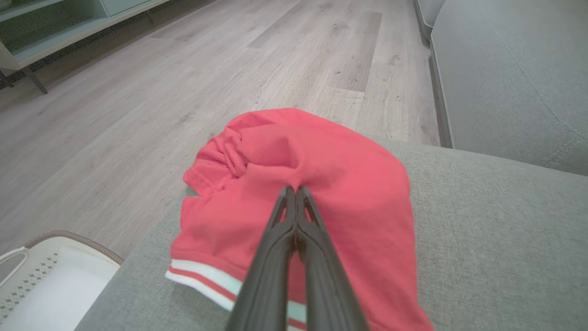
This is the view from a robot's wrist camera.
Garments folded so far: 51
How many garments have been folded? 51 garments
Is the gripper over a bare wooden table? No, over a sofa seat.
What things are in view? A red garment, a grey sofa, a white basket, a wooden floor, part of a low cabinet and the gripper.
distance camera the grey sofa seat at pixel <506, 239>
Give it in centimeters. Return JSON. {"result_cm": 16.6}
Determine whether the wooden floor at pixel <184, 69> is positioned at a distance of less than 70 cm from the camera. Return JSON. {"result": false}
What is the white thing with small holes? It looks like a plastic laundry basket.
